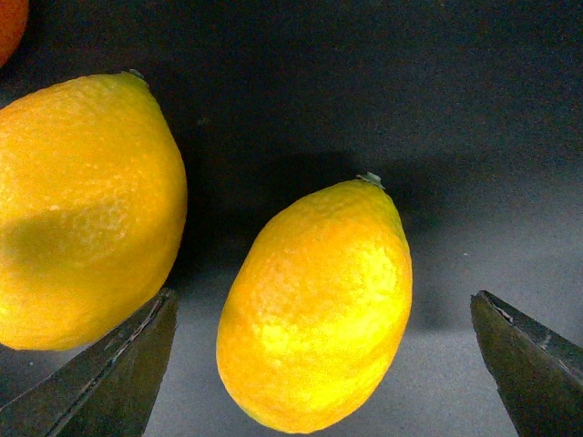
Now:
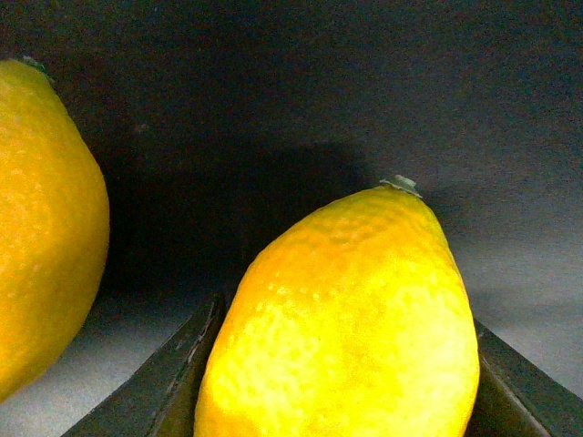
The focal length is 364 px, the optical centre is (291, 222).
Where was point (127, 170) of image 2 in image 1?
[192, 154]
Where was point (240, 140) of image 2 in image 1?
[279, 131]
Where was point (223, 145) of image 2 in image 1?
[266, 134]
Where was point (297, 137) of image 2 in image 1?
[324, 128]
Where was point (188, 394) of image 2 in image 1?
on the gripper
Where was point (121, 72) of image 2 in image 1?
[187, 77]
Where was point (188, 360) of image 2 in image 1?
on the gripper
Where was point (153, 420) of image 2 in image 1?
on the gripper
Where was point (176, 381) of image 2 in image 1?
on the gripper
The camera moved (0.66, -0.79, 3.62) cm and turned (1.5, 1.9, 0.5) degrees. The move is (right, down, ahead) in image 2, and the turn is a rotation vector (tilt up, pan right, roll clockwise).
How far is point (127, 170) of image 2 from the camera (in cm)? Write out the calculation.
Same point in image 1: (192, 154)
Lens distortion: small
With the camera's turn undone = (192, 154) rotated by (-1.5, -1.9, -0.5) degrees = (179, 164)
Shift in x = 179 - 127 = 52 px
Pixels from centre = 179 - 291 = -112 px
Depth = (focal length · move right - pixels from centre · move ahead) / shift = (364 · 0.66 - (-112) · 3.62) / 52 = (240.24 - (-405.44)) / 52 = 645.68 / 52 = 12.4 cm
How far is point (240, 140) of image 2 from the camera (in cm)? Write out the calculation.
Same point in image 1: (279, 131)
Lens distortion: small
With the camera's turn undone = (279, 131) rotated by (-1.5, -1.9, -0.5) degrees = (266, 141)
Shift in x = 266 - 240 = 26 px
Pixels from centre = 266 - 291 = -25 px
Depth = (focal length · move right - pixels from centre · move ahead) / shift = (364 · 0.66 - (-25) · 3.62) / 26 = (240.24 - (-90.5)) / 26 = 330.74 / 26 = 12.7 cm
